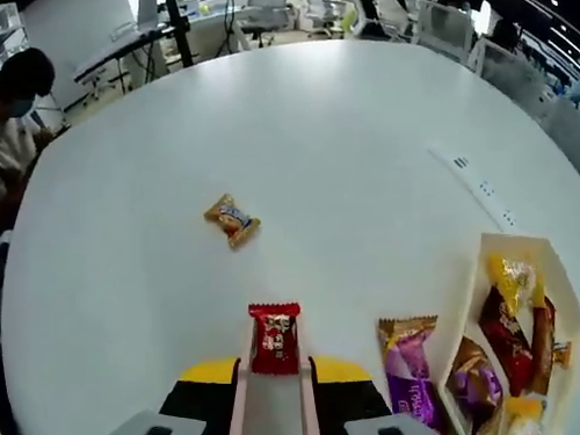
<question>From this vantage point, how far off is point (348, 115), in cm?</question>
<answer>about 27.5 centimetres</answer>
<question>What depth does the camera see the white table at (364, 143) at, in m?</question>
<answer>about 0.242 metres</answer>
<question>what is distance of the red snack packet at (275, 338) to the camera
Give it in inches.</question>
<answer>about 4.7 inches</answer>
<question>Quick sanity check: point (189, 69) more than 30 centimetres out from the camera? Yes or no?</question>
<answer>yes</answer>
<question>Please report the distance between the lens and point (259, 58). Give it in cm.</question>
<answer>about 42.3 centimetres</answer>
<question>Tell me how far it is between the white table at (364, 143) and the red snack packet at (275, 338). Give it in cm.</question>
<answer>about 20.7 centimetres</answer>
